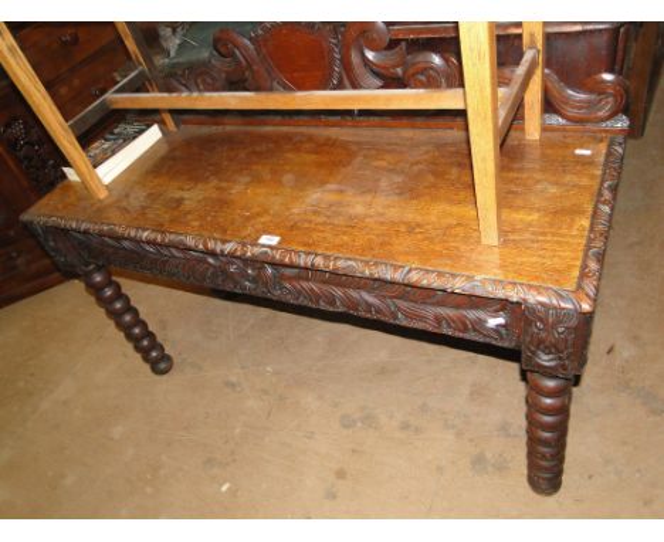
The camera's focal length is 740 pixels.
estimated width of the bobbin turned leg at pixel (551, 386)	0.3 feet
